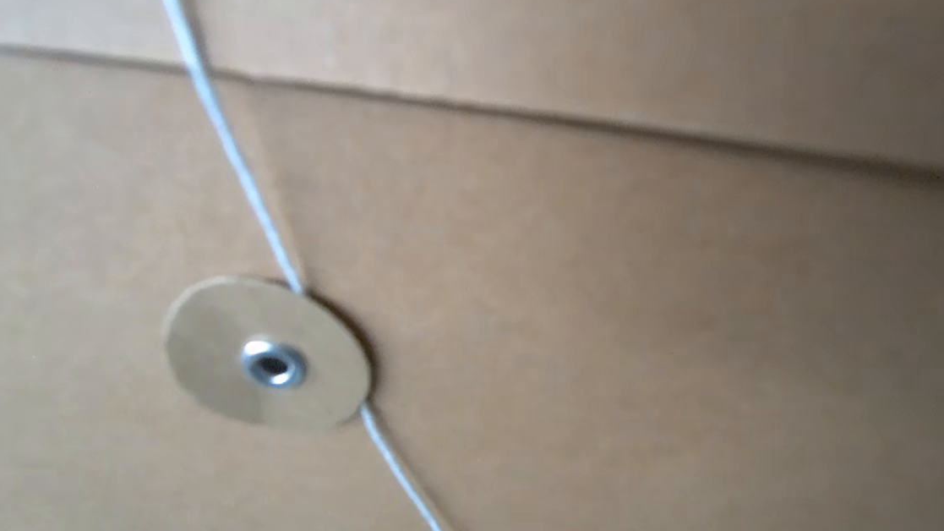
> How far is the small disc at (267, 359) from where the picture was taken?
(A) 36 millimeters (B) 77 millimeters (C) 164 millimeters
B
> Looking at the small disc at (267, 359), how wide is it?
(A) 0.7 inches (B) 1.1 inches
B
